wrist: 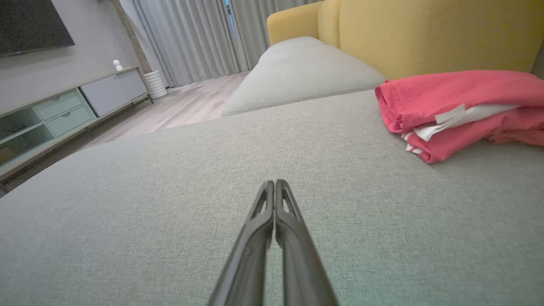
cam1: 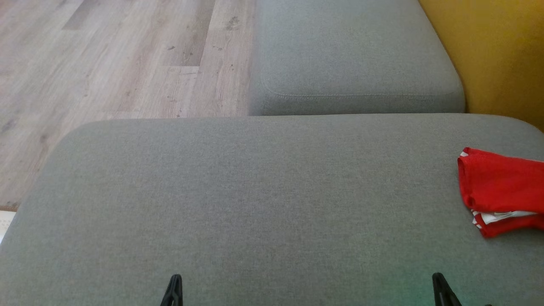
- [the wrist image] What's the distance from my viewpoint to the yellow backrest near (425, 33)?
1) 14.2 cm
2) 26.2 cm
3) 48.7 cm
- 3
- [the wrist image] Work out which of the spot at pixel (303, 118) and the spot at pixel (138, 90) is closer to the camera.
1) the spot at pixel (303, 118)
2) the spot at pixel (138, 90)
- 1
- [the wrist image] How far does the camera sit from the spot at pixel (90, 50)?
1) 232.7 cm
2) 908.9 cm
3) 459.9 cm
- 1
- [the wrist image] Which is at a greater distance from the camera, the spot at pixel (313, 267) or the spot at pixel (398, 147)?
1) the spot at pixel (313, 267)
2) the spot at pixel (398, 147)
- 2
